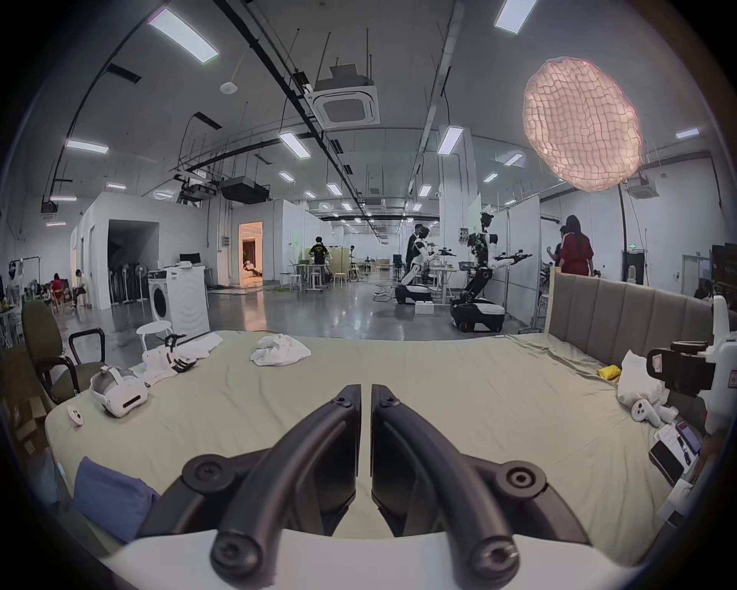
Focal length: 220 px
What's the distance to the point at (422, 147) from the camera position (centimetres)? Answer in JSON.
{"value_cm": 500.0}

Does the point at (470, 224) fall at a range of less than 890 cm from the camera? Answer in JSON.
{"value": true}

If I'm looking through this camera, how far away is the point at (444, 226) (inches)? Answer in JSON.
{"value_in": 217.9}

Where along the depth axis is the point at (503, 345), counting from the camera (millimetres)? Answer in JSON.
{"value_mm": 888}

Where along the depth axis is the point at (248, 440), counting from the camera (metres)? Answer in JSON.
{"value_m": 0.362}

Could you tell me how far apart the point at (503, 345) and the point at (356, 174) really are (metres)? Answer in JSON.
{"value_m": 7.597}

